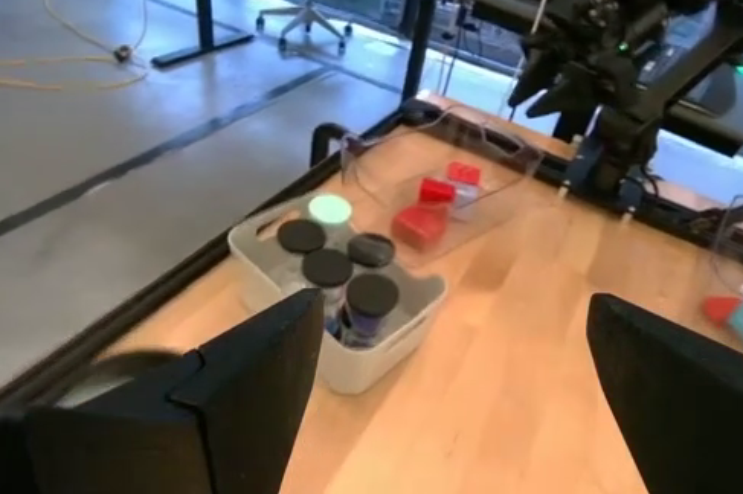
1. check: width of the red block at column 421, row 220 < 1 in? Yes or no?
No
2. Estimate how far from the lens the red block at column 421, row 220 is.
The depth is 64.0 cm.
